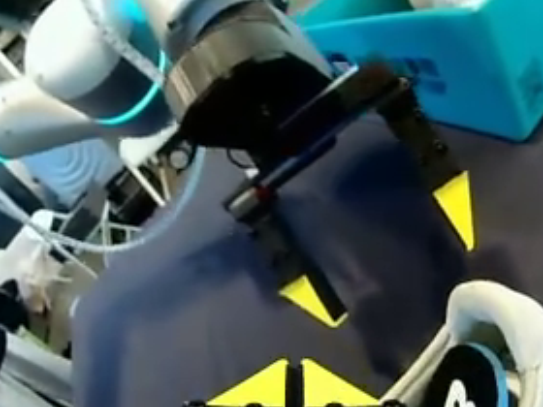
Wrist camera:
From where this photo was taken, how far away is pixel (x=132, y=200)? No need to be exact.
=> 130 in
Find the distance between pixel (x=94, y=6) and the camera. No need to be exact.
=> 10 in
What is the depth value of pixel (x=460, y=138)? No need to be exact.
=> 15 in
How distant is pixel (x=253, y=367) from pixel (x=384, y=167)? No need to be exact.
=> 10 in
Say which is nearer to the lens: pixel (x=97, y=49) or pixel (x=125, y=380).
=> Pixel (x=97, y=49)
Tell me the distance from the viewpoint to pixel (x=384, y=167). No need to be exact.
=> 17 in
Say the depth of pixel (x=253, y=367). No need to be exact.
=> 14 in
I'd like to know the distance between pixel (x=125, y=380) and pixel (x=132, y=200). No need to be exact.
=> 118 in
